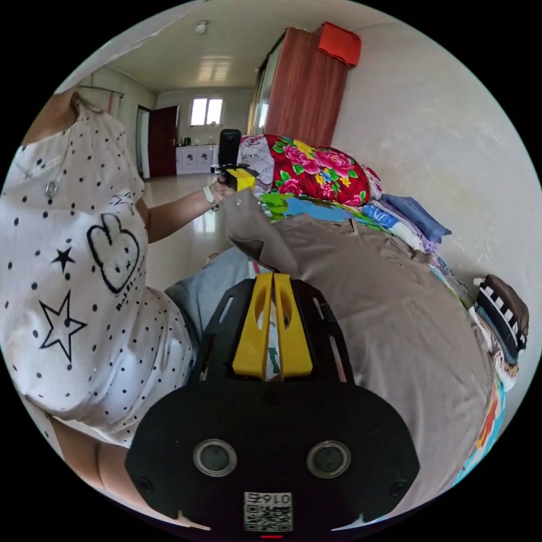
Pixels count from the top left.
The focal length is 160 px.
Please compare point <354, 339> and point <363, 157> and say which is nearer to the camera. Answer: point <354, 339>
